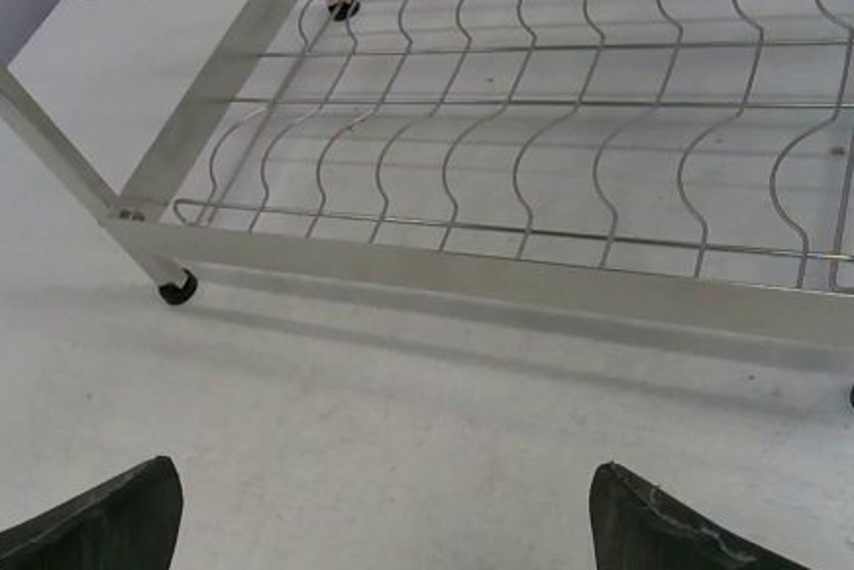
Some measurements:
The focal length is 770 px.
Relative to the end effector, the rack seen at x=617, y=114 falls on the right.
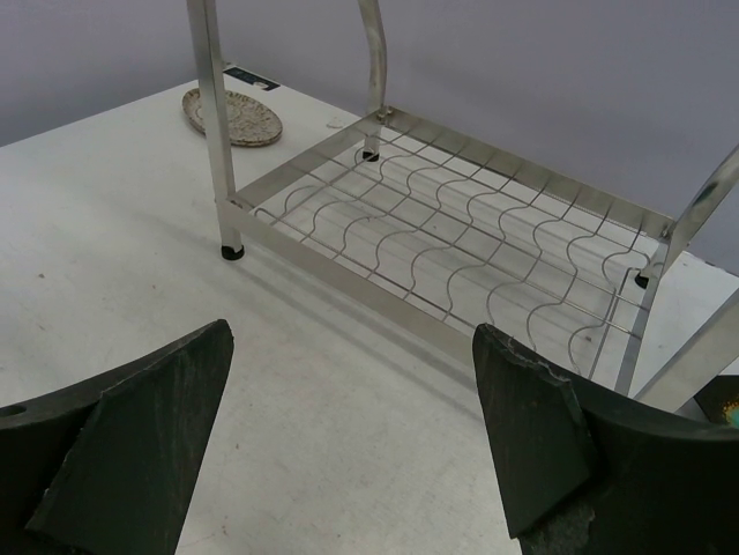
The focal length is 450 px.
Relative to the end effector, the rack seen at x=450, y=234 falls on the right.
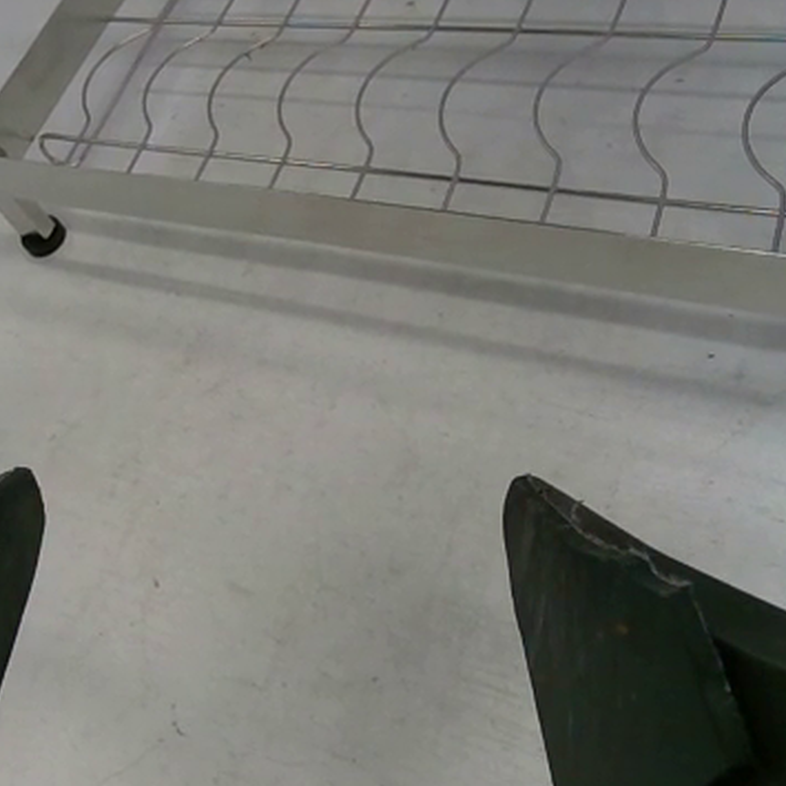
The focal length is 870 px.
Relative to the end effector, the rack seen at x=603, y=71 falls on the right.
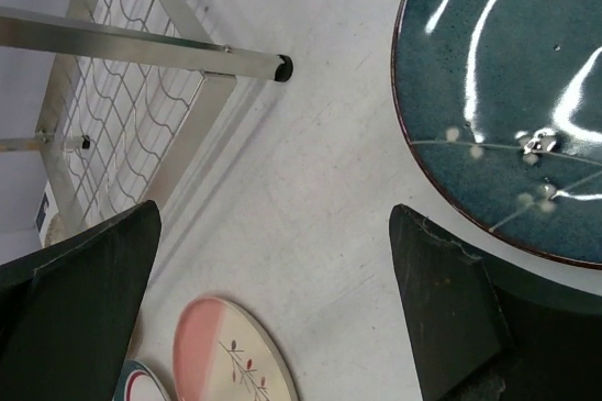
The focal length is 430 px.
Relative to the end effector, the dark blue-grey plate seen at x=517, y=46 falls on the right.
